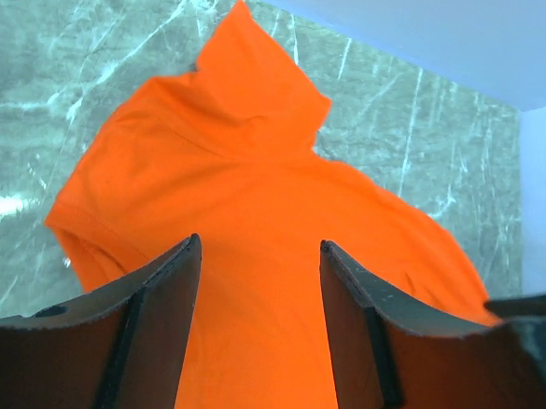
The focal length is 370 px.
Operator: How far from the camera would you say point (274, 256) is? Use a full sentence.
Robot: Relative to the camera, point (274, 256) sits at a depth of 38.3 cm.
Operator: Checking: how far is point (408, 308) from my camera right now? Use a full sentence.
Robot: From the look of it, point (408, 308) is 8.1 cm from the camera.
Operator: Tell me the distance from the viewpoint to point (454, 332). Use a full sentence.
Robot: The depth at point (454, 332) is 6.1 cm.
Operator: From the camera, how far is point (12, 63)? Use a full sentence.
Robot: The distance between the lens and point (12, 63) is 26.6 cm.
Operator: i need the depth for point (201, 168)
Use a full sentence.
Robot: The depth of point (201, 168) is 33.8 cm.
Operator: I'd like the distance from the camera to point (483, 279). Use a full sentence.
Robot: The camera is separated from point (483, 279) by 62.2 cm.
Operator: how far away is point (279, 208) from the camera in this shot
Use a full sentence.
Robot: The estimated depth of point (279, 208) from the camera is 38.8 cm.
